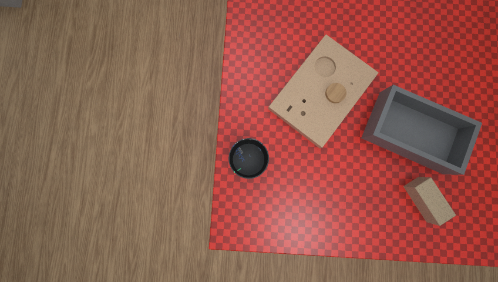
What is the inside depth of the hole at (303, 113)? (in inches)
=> Roughly 0.3 inches.
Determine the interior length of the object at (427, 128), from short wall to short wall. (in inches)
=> Roughly 6.0 inches.
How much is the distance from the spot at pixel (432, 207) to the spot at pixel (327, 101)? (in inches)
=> Roughly 10.4 inches.
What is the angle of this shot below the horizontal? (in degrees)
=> Roughly 84 deg.
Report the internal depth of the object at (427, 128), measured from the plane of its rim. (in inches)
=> Roughly 1.5 inches.
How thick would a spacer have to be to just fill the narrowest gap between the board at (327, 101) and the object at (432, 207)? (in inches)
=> Roughly 6.7 inches.
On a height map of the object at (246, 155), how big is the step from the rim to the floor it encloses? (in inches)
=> Roughly 1.9 inches.
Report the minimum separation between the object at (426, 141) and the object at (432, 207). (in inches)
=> Roughly 1.0 inches.
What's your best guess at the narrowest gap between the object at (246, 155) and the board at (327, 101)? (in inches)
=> Roughly 2.7 inches.
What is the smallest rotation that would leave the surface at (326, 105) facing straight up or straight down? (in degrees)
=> Roughly 0 deg.
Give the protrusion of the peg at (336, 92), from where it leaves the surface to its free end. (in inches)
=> Roughly 0.3 inches.
